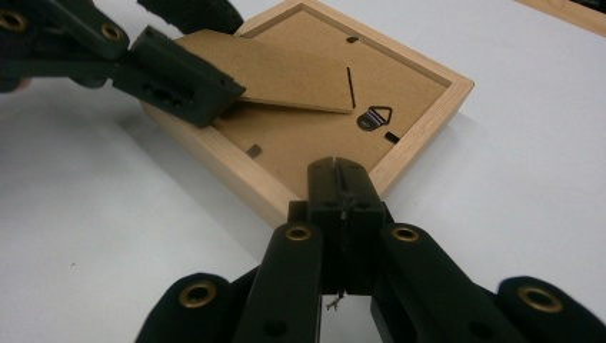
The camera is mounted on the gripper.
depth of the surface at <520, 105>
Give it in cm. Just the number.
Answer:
19.5
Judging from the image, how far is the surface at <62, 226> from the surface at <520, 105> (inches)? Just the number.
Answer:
10.2
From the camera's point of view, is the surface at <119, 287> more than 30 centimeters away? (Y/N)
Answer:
N.
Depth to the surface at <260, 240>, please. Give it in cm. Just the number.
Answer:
13.6
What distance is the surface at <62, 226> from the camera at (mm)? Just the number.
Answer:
135
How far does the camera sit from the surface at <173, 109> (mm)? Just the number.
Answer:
113
